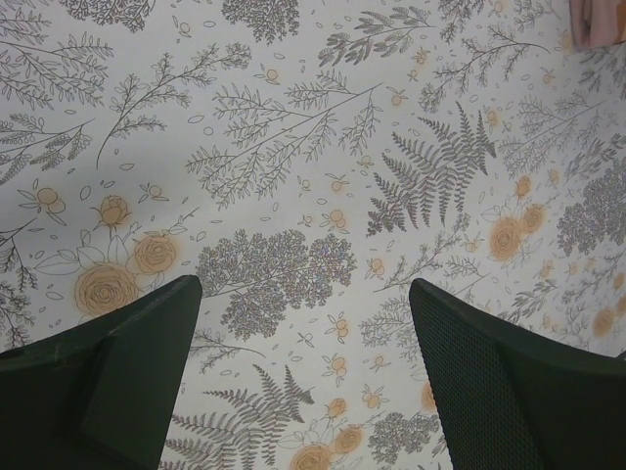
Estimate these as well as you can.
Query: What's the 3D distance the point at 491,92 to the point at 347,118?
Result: 152 mm.
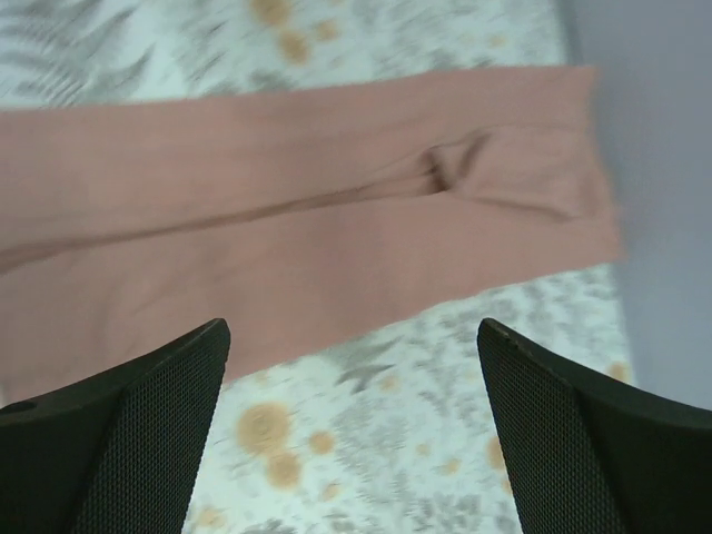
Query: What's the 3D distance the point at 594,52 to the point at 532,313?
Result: 330 mm.
